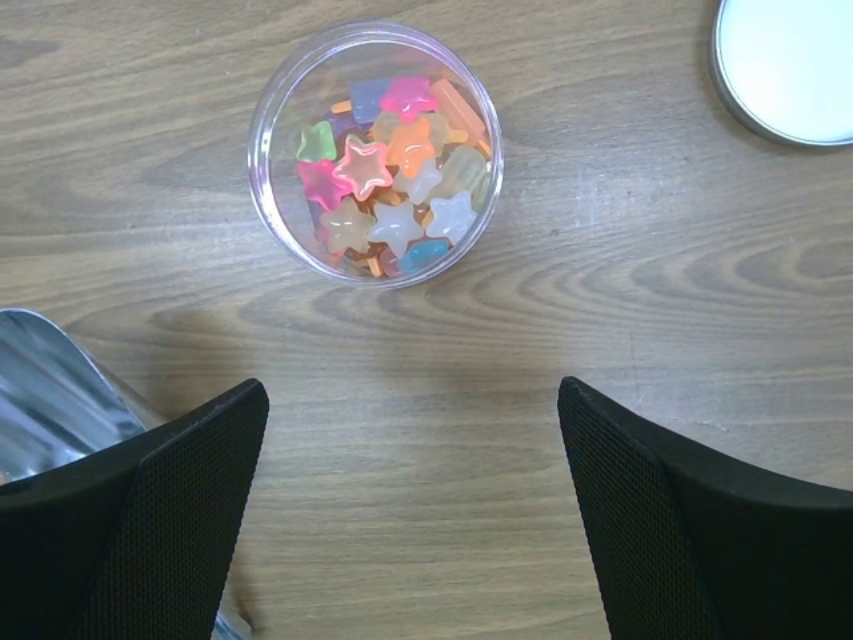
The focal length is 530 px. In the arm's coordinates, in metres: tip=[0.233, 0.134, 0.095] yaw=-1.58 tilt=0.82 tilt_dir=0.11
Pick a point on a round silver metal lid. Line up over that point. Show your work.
Round silver metal lid: at (780, 52)
Spot straight below the gripper: (442, 356)
Offset right in the image ≈ 0.135 m
Offset up in the image ≈ 0.118 m
Image right, in the arm's axes = (cos(yaw), sin(yaw)) = (cos(-1.58), sin(-1.58)) = (-0.009, -1.000)
Image up, in the arm's axes = (-sin(yaw), cos(yaw)) = (1.000, -0.009)
Move = offset right × image right + offset up × image up = 0.135 × (-0.009, -1.000) + 0.118 × (1.000, -0.009) = (0.117, -0.136) m
New position = tip + move = (0.233, 0.134) + (0.117, -0.136) = (0.350, -0.002) m
Distance to move = √(0.117² + (-0.136)²) = 0.179 m
Lined up already (within 0.02 m)? 0.179 ≥ 0.02, so no
